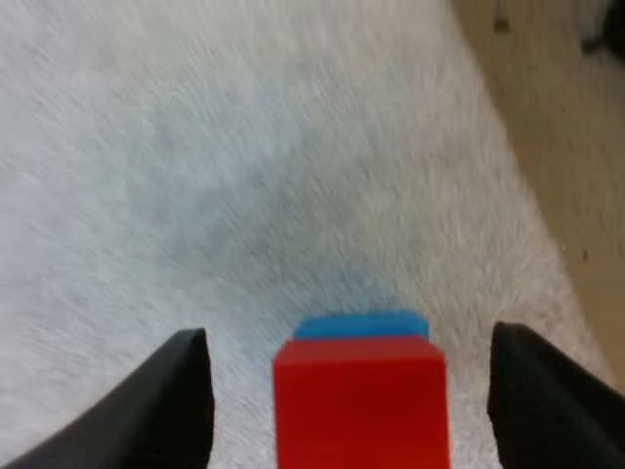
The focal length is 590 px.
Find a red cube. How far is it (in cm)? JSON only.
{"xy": [361, 403], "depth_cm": 13.3}
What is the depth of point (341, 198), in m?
0.210
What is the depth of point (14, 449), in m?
0.209
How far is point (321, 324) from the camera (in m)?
0.199
